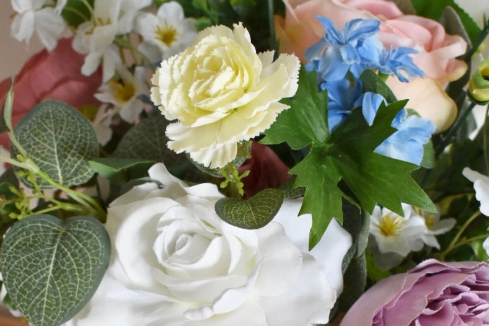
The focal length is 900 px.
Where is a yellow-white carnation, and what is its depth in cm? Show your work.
Location: (222, 93)
Edge pixels: (168, 133), (292, 54)
Apparent size = √((292 − 168)² + (133 − 54)²) = 147 px
True size ≈ 5.2 cm
Distance = focal length × true size / apparent size = 900 × 5.2 / 147 = 31.8 cm
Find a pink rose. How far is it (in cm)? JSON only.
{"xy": [392, 36], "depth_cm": 38.0}
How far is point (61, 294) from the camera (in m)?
0.368
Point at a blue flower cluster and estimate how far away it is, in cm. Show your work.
Location: (351, 93)
Edge pixels: (317, 15), (421, 159)
Apparent size = √((421 − 317)² + (159 − 15)²) = 178 px
True size ≈ 7.1 cm
Distance = focal length × true size / apparent size = 900 × 7.1 / 178 = 35.9 cm
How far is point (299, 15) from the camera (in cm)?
40.2
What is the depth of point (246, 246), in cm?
34.8
